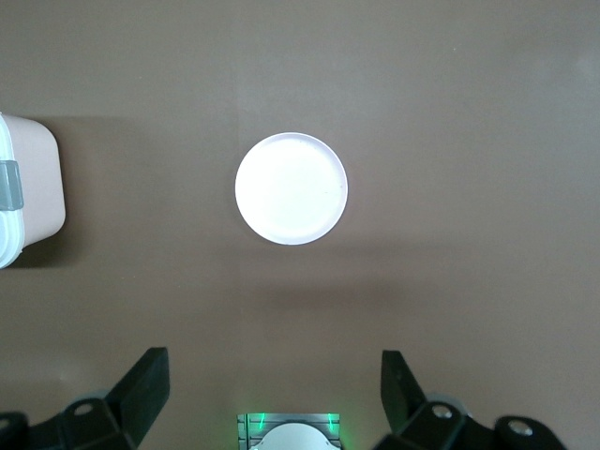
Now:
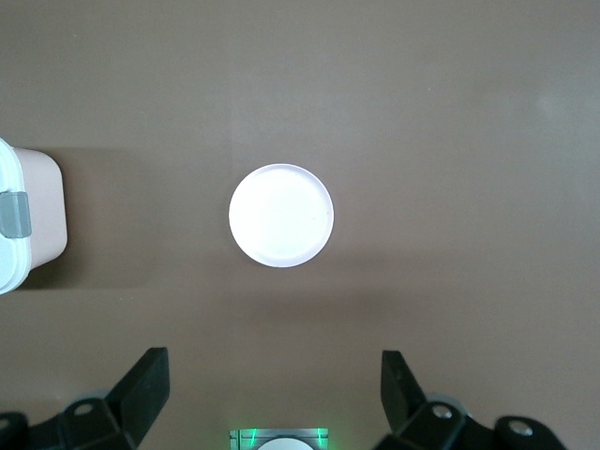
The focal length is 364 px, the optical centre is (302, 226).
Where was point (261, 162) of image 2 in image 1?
[269, 131]
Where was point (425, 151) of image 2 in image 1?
[448, 119]
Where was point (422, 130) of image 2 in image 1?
[445, 96]
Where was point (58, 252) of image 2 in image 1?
[56, 229]
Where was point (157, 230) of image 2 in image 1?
[160, 205]
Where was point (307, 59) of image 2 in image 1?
[319, 16]
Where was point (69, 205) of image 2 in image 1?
[67, 179]
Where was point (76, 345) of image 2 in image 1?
[78, 325]
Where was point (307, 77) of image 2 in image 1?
[319, 37]
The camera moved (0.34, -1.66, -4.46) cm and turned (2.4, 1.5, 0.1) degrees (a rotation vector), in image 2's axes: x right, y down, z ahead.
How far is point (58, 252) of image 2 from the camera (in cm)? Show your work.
Match in image 1: (56, 229)
Lens distortion: small
Without the rotation = (56, 229) rotated by (-2.4, -1.5, -0.1) degrees = (42, 245)
Parallax in x = 42 - 58 = -16 px
Pixels from centre = 42 - 302 = -260 px
Depth = (focal length * move right - pixels from centre * move ahead) / parallax = (364 * 0.34 - (-260) * (-4.46)) / (-16) = (123.76 - 1159.6) / (-16) = -1035.84 / (-16) = 64.7 cm
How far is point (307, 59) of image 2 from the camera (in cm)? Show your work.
Match in image 1: (319, 16)
Lens distortion: small
Without the rotation = (319, 16) rotated by (-2.4, -1.5, -0.1) degrees = (309, 36)
Parallax in y = 36 - 59 = -23 px
Pixels from centre = 36 - 226 = -190 px
Depth = (focal length * move down - pixels from centre * move ahead) / parallax = (364 * (-1.66) - (-190) * (-4.46)) / (-23) = (-604.24 - 847.4) / (-23) = -1451.64 / (-23) = 63.1 cm
